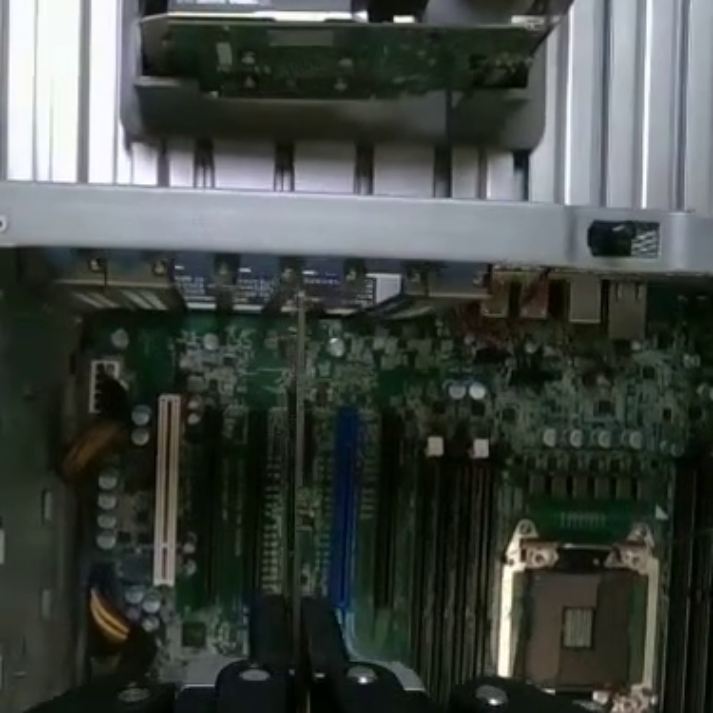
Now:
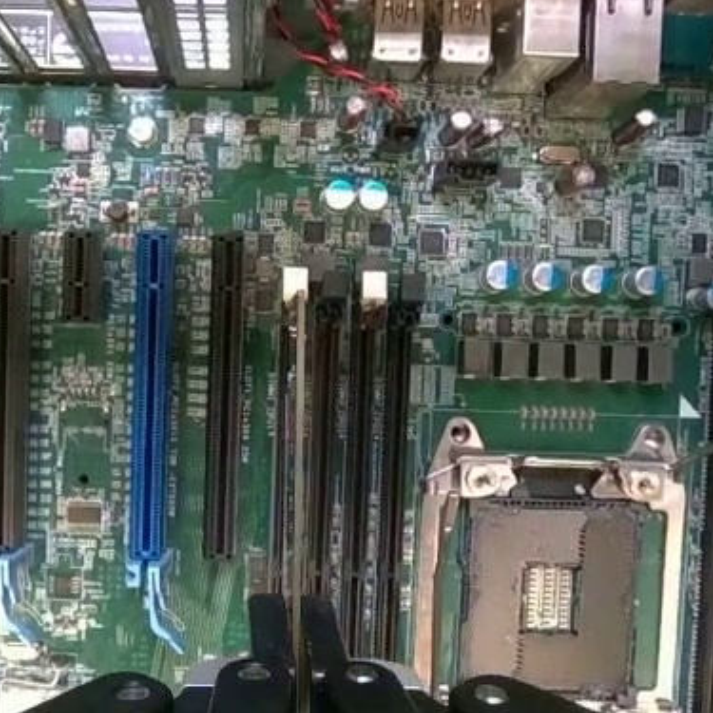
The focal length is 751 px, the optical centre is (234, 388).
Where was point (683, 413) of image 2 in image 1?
[658, 516]
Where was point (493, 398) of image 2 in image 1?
[545, 508]
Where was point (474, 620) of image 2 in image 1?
[532, 642]
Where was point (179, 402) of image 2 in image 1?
[357, 510]
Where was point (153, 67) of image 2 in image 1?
[348, 314]
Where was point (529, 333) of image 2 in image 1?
[567, 469]
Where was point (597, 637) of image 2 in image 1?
[606, 651]
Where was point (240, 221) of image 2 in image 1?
[394, 401]
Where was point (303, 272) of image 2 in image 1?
[440, 440]
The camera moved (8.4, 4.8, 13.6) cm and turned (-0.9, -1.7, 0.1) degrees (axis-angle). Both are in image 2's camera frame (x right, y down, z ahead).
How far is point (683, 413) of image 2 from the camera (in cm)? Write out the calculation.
Match in image 1: (658, 516)
Lens distortion: small
Without the rotation = (658, 516) rotated by (0.9, 1.7, -0.1) degrees = (687, 505)
Disparity in y = 505 - 413 = 92 px
Pixels from centre = 505 - 388 = 117 px
Depth = (focal length * move down - pixels from centre * move ahead) / disparity = (751 * 4.8 - 117 * 13.6) / 92 = (3604.8 - 1591.2) / 92 = 2013.6 / 92 = 21.9 cm
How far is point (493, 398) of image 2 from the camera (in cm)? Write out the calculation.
Match in image 1: (545, 508)
Lens distortion: small
Without the rotation = (545, 508) rotated by (0.9, 1.7, -0.1) degrees = (571, 497)
Disparity in y = 497 - 398 = 99 px
Pixels from centre = 497 - 388 = 109 px
Depth = (focal length * move down - pixels from centre * move ahead) / disparity = (751 * 4.8 - 109 * 13.6) / 99 = (3604.8 - 1482.4) / 99 = 2122.4 / 99 = 21.4 cm
